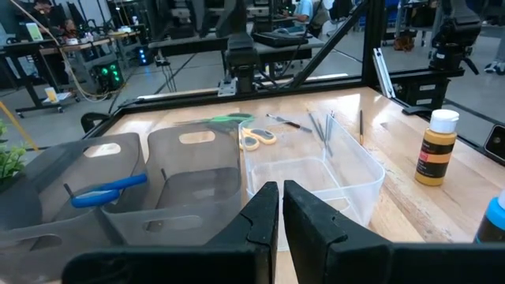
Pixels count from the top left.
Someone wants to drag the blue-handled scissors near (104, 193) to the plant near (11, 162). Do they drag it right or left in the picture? left
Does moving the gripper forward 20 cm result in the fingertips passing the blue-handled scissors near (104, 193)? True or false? true
